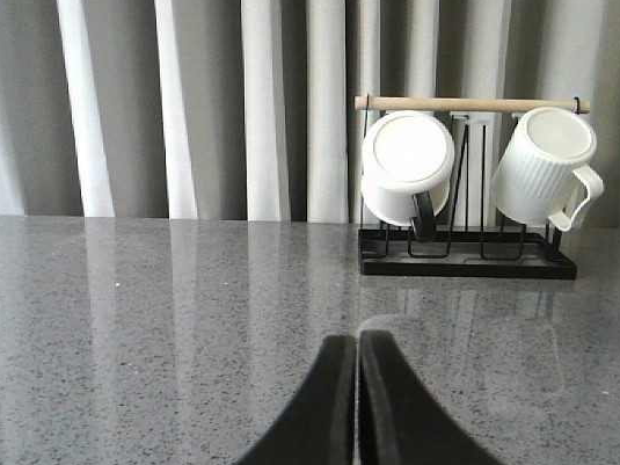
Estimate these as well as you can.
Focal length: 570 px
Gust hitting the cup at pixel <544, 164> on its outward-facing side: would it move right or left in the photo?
left
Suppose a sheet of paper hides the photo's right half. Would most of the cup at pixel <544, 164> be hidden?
yes
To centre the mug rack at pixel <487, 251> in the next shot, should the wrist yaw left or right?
right
